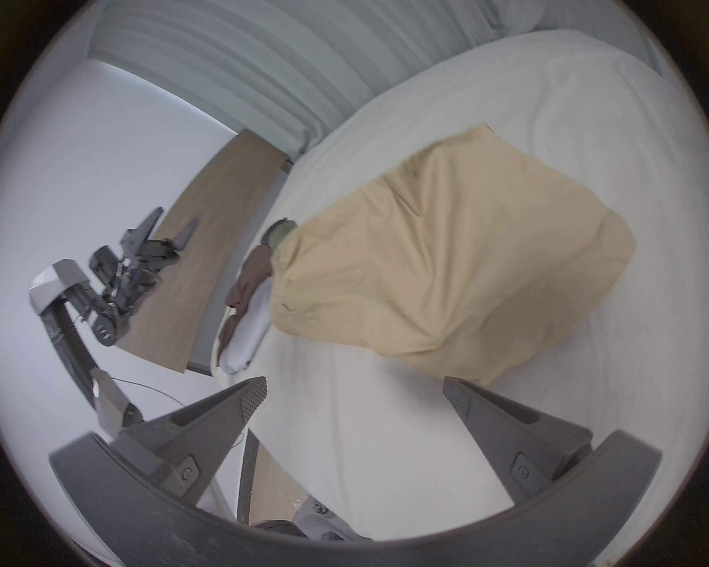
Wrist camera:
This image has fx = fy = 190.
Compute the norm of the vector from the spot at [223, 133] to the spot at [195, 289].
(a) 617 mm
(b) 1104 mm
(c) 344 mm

(b) 1104 mm

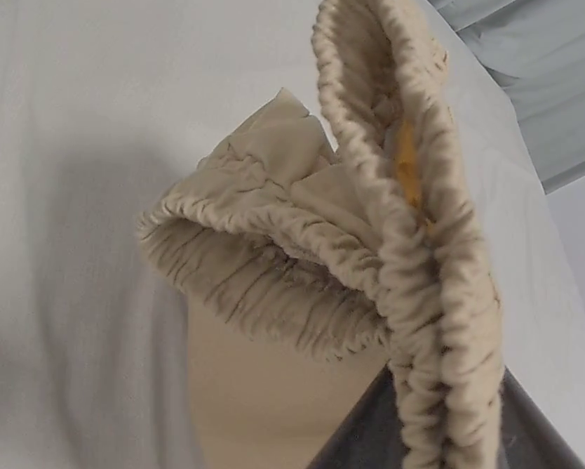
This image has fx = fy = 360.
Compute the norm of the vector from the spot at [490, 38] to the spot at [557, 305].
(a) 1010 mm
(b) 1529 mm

(a) 1010 mm

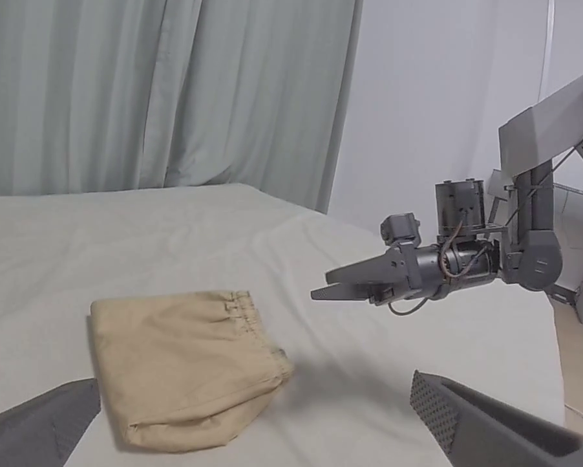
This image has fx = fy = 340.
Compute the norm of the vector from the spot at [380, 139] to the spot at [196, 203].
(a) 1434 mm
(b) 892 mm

(a) 1434 mm

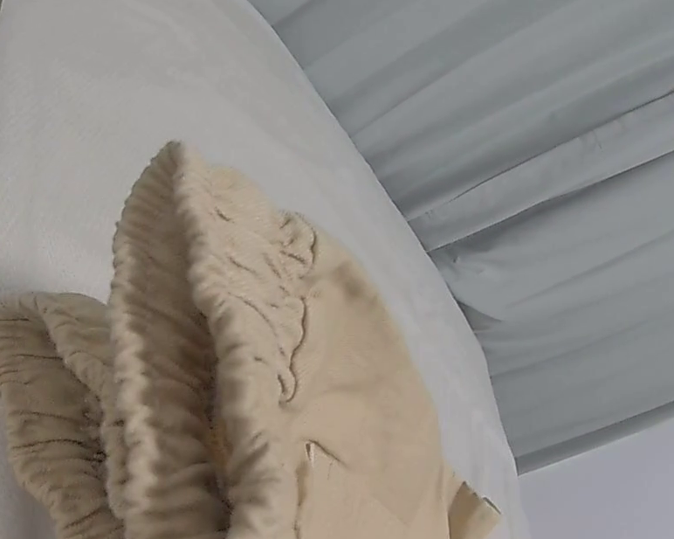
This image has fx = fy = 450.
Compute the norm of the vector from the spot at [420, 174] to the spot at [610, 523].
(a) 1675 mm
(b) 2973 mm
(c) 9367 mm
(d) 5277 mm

(a) 1675 mm

